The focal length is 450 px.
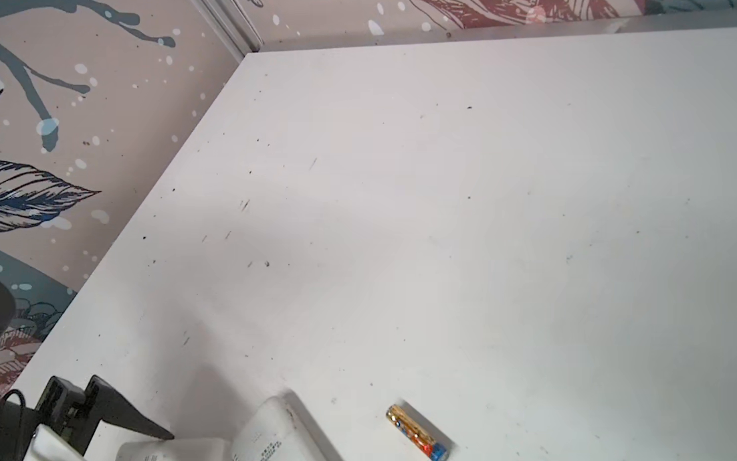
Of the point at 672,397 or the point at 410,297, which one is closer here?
the point at 672,397

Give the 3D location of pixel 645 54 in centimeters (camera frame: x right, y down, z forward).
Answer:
(18.1, -10.7, 34.8)

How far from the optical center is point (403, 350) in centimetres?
30.2

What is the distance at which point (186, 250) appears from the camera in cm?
50.0

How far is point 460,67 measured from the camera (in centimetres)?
43.6

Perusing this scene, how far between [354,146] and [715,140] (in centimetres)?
26.4

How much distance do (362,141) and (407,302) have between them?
18.2 centimetres

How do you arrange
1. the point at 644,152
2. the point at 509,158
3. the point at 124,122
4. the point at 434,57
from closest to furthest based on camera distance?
the point at 644,152 < the point at 509,158 < the point at 434,57 < the point at 124,122

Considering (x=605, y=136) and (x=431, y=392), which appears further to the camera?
(x=605, y=136)

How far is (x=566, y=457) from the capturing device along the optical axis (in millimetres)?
229

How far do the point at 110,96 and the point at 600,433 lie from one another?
68.9 cm

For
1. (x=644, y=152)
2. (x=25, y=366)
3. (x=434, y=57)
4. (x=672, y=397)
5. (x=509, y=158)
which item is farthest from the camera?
(x=25, y=366)

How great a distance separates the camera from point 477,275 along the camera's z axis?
31.0 cm

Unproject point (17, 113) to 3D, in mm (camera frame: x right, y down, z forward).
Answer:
(-461, -145, 555)

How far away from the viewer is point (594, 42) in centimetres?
37.6

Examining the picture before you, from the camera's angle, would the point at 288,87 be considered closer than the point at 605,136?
No

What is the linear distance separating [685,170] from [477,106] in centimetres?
15.6

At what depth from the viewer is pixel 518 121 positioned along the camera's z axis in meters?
0.368

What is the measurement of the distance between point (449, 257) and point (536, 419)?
0.386 ft

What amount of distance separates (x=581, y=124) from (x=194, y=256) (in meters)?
0.379

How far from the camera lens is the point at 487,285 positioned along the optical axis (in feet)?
0.991

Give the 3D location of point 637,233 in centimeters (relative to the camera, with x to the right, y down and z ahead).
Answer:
(14.8, 0.4, 27.9)

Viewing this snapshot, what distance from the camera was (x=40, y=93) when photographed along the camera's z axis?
57.0 cm
